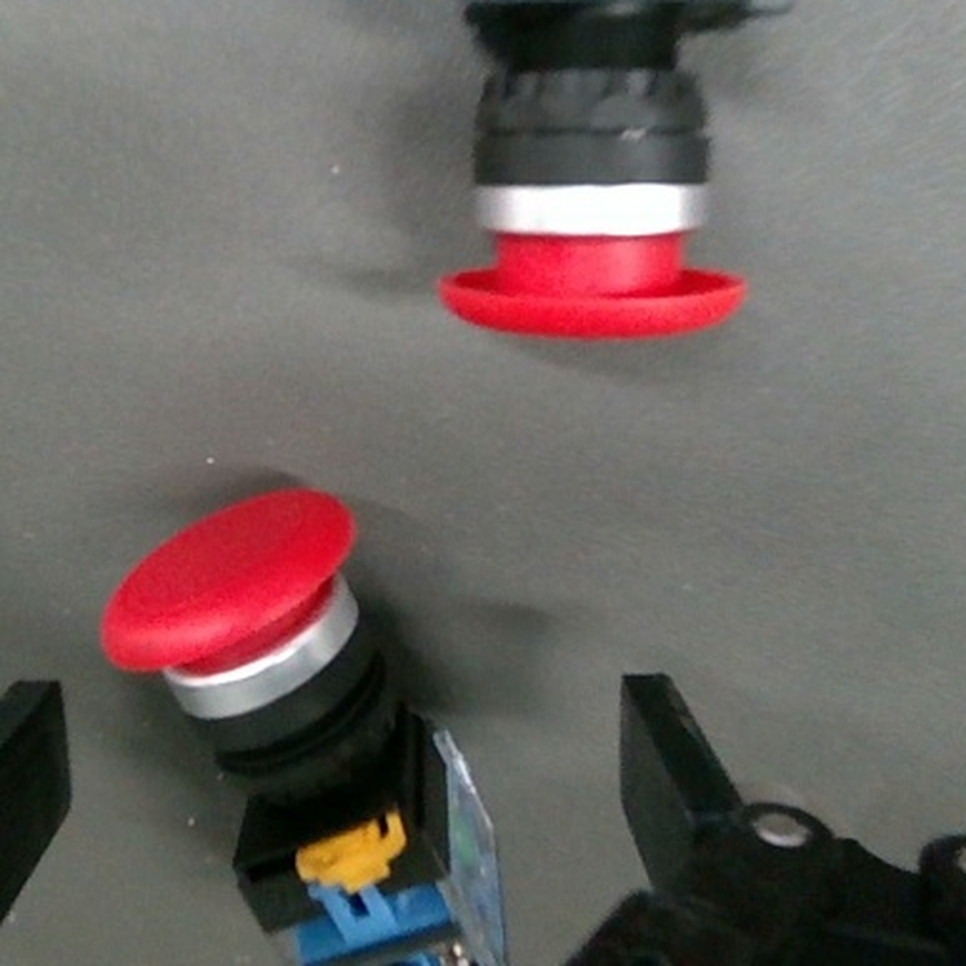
Prompt: Which way and how far, on each of its three axes, should the hand travel to reach the tilted red-capped button at x=231, y=576, in inches?
Response: 0.5 left, then 1.5 up, then 1.2 back

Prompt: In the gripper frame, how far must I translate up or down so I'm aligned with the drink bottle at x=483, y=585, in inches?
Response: not in this picture

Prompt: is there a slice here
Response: no

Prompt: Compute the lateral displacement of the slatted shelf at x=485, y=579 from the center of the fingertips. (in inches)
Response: not in this picture

